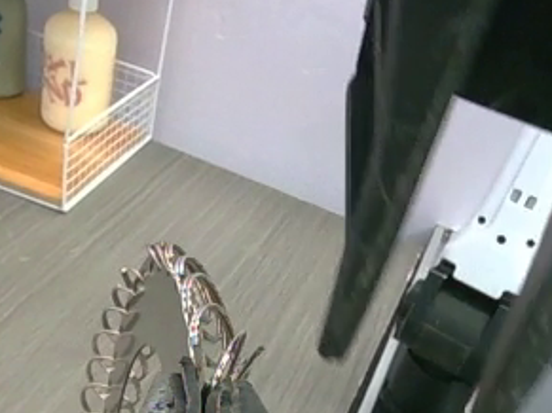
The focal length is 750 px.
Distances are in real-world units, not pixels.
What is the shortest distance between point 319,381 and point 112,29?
1.454ft

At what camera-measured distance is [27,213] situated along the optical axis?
71.7cm

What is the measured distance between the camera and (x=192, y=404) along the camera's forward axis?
12.3 cm

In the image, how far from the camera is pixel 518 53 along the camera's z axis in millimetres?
168

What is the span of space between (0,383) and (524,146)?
1.322 feet

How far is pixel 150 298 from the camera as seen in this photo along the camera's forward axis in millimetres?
194

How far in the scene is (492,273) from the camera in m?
0.498

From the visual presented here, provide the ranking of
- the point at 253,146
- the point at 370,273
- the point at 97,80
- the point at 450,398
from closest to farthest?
1. the point at 370,273
2. the point at 450,398
3. the point at 97,80
4. the point at 253,146

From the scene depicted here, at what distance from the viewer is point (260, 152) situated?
87.5cm

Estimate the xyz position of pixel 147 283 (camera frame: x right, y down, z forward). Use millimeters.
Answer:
(-34, 20, 196)

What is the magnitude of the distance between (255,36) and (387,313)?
32.7cm

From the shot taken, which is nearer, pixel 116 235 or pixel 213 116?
pixel 116 235

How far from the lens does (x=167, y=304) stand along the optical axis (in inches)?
7.07

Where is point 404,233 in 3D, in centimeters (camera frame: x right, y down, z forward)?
(14.5, 3.3, 86.0)

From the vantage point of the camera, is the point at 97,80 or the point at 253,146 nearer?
the point at 97,80

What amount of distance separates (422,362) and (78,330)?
275 mm

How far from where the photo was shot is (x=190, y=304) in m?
0.164

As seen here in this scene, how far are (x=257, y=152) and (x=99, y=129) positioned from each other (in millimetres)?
181

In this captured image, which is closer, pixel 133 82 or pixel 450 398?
pixel 450 398

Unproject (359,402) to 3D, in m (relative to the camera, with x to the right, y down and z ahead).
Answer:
(0.068, 0.160, 0.600)

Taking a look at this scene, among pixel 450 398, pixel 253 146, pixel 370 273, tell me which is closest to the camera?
pixel 370 273

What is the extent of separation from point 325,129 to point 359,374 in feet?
1.006

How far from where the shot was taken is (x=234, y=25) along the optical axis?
0.825 metres
